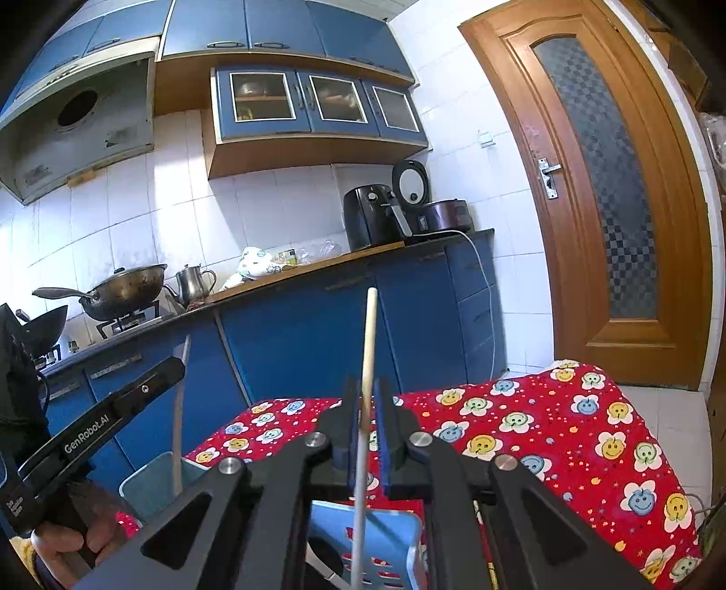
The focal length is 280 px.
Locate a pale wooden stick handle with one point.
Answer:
(366,363)

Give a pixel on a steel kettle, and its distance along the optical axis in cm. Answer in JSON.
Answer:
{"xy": [193, 282], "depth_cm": 87.3}

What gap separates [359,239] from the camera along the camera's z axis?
1.135 metres

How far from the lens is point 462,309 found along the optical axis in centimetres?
111.1

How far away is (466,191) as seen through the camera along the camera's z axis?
126.5 cm

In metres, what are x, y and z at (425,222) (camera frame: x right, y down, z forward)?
(0.288, -0.436, 1.234)

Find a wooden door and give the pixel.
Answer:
(604, 191)

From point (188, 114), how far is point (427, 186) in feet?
4.314

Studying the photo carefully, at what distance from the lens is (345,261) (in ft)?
2.433

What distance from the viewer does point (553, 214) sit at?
0.924m

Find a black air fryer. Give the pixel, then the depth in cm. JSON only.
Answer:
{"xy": [370, 218], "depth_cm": 106.5}

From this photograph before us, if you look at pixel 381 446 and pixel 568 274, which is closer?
pixel 381 446

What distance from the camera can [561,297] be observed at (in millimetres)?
1017

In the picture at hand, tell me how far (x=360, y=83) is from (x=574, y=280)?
136.3 cm

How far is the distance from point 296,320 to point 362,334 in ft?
0.692

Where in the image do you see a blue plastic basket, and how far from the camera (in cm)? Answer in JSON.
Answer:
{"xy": [390, 536], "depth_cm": 9.5}

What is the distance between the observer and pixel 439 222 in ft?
3.916

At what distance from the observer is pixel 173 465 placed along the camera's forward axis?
0.489ft

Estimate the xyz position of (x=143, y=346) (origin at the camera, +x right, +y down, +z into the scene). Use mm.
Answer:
(-487, 68, 472)

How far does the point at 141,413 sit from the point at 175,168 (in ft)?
3.261

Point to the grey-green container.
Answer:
[150,486]

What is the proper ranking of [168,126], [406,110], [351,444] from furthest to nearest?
[406,110]
[168,126]
[351,444]

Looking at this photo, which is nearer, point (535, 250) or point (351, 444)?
point (351, 444)
